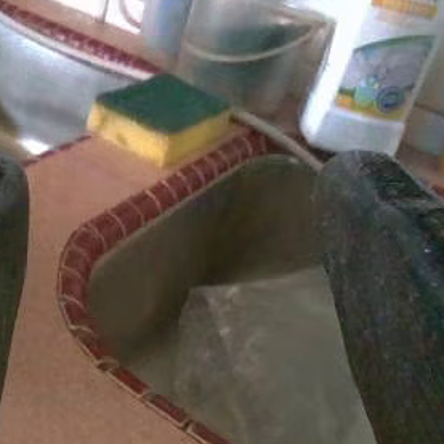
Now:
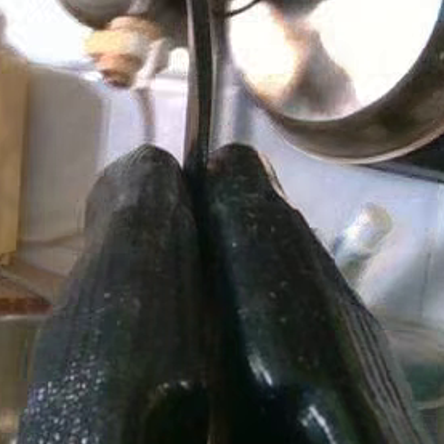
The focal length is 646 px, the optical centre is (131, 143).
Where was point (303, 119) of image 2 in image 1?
out of view
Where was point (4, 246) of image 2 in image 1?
out of view
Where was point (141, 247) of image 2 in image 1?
on the gripper
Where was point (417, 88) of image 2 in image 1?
out of view
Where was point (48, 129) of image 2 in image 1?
out of view
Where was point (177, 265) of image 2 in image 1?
on the gripper
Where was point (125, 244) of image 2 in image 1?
on the gripper
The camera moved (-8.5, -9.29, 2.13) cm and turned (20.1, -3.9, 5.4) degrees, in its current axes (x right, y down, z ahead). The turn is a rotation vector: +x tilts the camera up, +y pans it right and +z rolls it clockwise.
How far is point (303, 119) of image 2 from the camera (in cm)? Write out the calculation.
Match in image 1: out of view, so can't triangulate
Depth ~ 57.0 cm
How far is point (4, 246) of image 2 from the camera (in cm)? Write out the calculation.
Match in image 1: out of view, so can't triangulate
Depth ~ 84.4 cm
